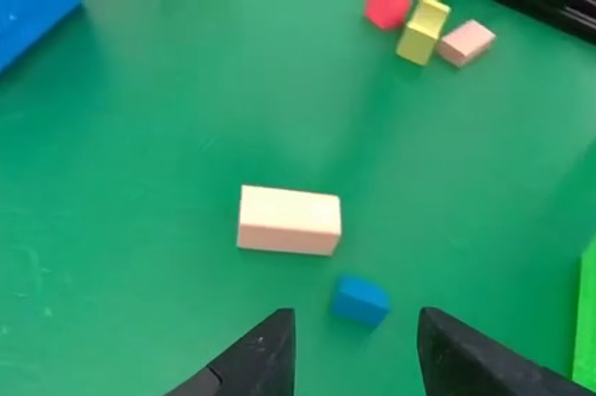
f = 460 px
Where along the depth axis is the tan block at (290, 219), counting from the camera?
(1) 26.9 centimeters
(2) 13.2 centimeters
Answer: (1) 26.9 centimeters
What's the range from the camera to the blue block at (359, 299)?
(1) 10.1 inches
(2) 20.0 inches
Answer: (1) 10.1 inches
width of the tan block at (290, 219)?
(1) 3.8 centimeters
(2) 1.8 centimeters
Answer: (1) 3.8 centimeters
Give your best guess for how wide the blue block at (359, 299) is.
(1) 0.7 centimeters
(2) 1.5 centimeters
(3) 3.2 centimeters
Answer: (3) 3.2 centimeters
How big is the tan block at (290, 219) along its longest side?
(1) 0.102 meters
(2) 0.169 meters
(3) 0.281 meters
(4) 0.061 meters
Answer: (4) 0.061 meters
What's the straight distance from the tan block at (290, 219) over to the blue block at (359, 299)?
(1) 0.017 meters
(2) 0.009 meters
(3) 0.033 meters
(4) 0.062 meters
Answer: (4) 0.062 meters
